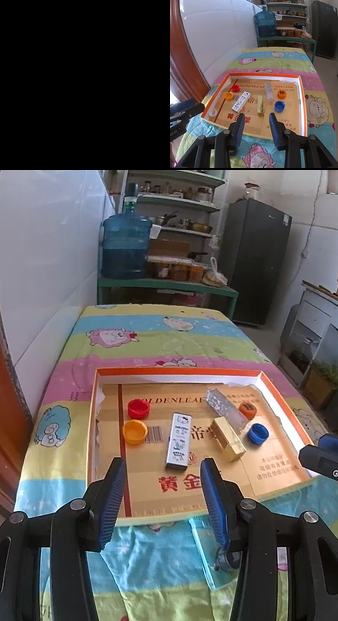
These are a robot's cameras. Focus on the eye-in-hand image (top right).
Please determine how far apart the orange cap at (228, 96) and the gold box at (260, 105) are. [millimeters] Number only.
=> 123
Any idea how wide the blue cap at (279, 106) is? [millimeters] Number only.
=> 32
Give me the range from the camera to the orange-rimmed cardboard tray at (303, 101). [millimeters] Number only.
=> 224
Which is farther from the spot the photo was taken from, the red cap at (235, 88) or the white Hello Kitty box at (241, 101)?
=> red cap
